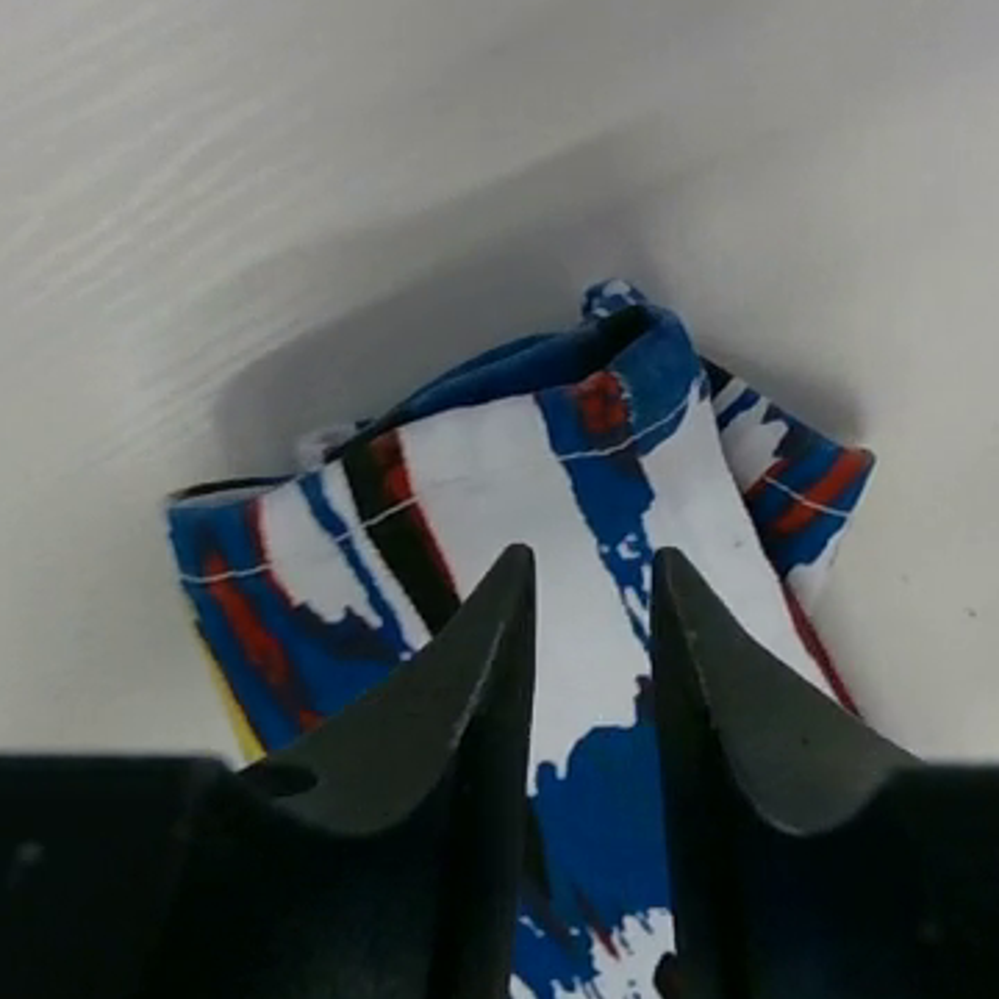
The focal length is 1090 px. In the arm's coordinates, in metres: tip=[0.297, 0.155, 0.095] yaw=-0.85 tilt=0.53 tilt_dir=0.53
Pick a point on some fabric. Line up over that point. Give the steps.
Fabric: at (595, 445)
Going straight down, the gripper lands at: (558, 437)
Offset right in the picture ≈ 0.006 m
Offset up in the picture ≈ -0.002 m
Picture right, in the arm's axes = (cos(yaw), sin(yaw)) = (cos(-0.85), sin(-0.85)) = (0.660, -0.751)
Picture up, in the arm's axes = (-sin(yaw), cos(yaw)) = (0.751, 0.660)
Move = offset right × picture right + offset up × picture up = 0.006 × (0.660, -0.751) + (-0.002) × (0.751, 0.660) = (0.002, -0.006) m
New position = tip + move = (0.297, 0.155) + (0.002, -0.006) = (0.299, 0.149) m
Distance to move = √(0.002² + (-0.006)²) = 0.006 m
Lined up to begin with (within 0.02 m)? 0.006 < 0.02, so yes
